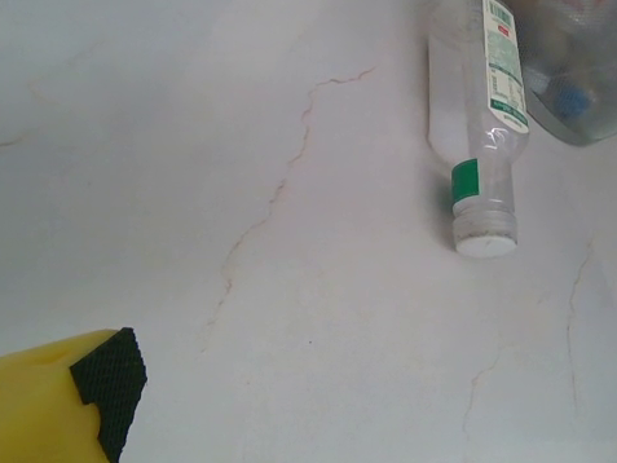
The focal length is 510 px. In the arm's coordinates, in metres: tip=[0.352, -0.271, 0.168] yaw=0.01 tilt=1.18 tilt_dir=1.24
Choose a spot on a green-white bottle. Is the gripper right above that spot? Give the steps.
Green-white bottle: pixel (485, 127)
Where the gripper would land: (139, 435)
Error right in the image ≈ 0.157 m
Error up in the image ≈ 0.189 m
Image right, in the arm's axes = (cos(yaw), sin(yaw)) = (cos(0.01), sin(0.01)) = (1.000, 0.010)
Image up, in the arm's axes = (-sin(yaw), cos(yaw)) = (-0.010, 1.000)
Move = error right × image right + error up × image up = 0.157 × (1.000, 0.010) + 0.189 × (-0.010, 1.000) = (0.155, 0.191) m
New position = tip + move = (0.352, -0.271) + (0.155, 0.191) = (0.507, -0.080) m
Distance to move = √(0.155² + 0.191²) = 0.246 m
Lined up (within 0.02 m)? 0.246 ≥ 0.02, so no
